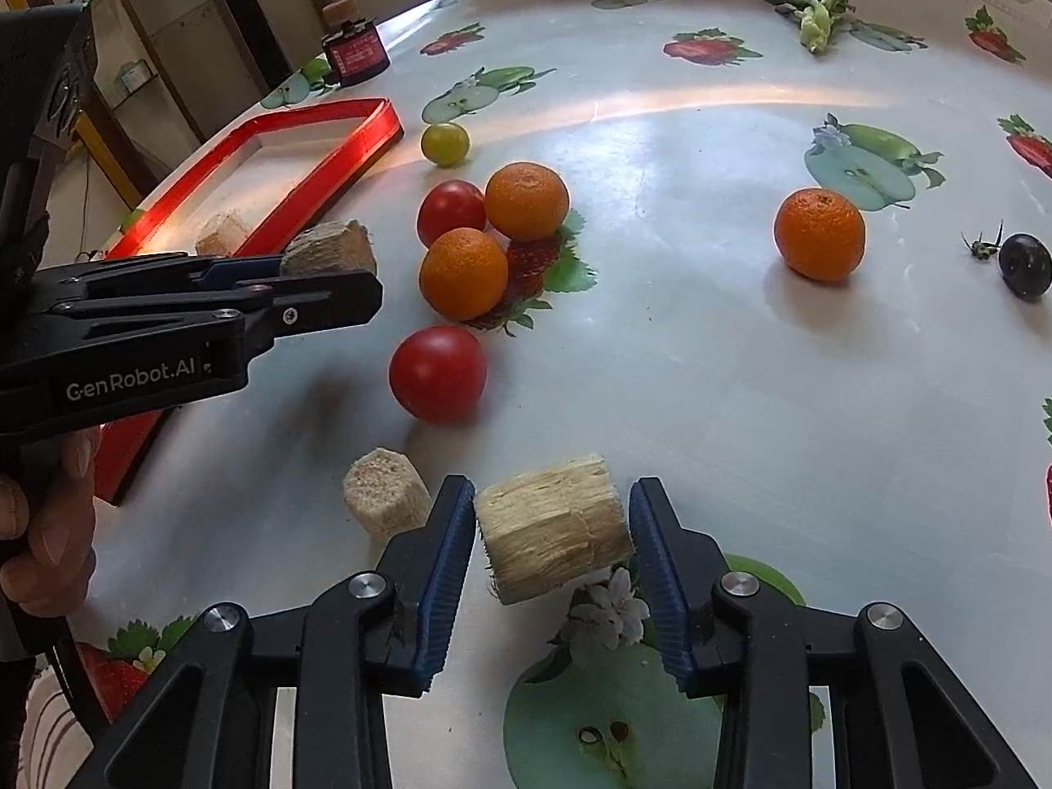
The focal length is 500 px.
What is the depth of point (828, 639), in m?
0.063
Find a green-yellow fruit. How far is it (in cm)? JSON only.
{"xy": [447, 143], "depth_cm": 25.7}
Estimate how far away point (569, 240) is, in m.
0.211
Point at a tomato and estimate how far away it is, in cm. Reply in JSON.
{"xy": [438, 363], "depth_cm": 15.3}
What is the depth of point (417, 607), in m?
0.072
